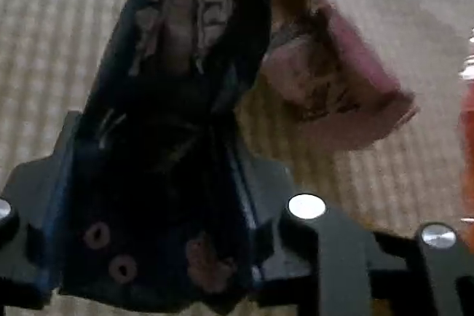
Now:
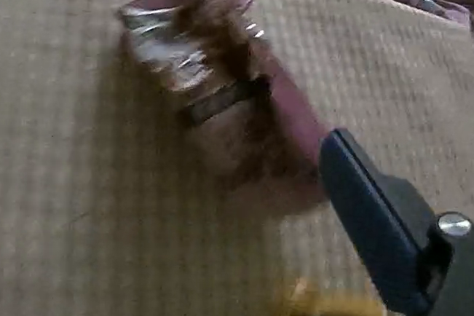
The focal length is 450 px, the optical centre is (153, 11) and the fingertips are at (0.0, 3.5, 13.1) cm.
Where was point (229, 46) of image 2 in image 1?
out of view
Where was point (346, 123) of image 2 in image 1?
[403, 72]
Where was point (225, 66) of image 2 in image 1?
[284, 7]
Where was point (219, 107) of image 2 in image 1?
[283, 40]
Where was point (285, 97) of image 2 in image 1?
[344, 34]
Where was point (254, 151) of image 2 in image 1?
[319, 85]
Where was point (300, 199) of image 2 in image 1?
[368, 133]
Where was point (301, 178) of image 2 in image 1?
[367, 112]
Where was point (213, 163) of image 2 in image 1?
[281, 92]
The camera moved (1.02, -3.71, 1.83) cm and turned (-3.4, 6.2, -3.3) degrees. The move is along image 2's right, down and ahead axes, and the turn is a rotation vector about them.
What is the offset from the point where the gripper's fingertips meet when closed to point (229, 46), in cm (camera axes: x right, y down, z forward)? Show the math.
Match in image 1: out of view, so can't triangulate
Depth ≈ 19.8 cm
Right of the camera = (x − centre x) × depth / focal length = (229 − 153) × 19.8 / 450 = 3.3 cm
Down from the camera = (y − centre y) × depth / focal length = (46 − 11) × 19.8 / 450 = 1.5 cm
Offset = (right, down, depth) − fingertips = (3.3, 1.5, 19.8) − (0.0, 3.5, 13.1) = (3.3, -2.0, 6.7) cm
Is that point where the fingertips would close? no
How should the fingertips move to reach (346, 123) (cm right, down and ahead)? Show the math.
Match in image 1: (403, 72)
Lens distortion: significant, but it mostly cancels in the depth
Without the rotation = (403, 72) rotated by (3.4, -6.2, 3.3) degrees = (338, 55)
Parallax in y = 55 − 123 = -68 px
Pixels from centre = 55 − 11 = 44 px
Depth = (focal length × move down − pixels from centre × move ahead) / parallax = (450 × (-3.71) − 44 × 1.83) / (-68) = (-1669.5 − 80.52) / (-68) = -1750.02 / (-68) = 25.7 cm
Right of the camera ≈ 12.1 cm
Down from the camera ≈ 7.0 cm
Offset = (right, down, depth) − fingertips = (12.1, 7.0, 25.7) − (0.0, 3.5, 13.1) = (12.1, 3.5, 12.6) cm
Is that point where the fingertips would close? no
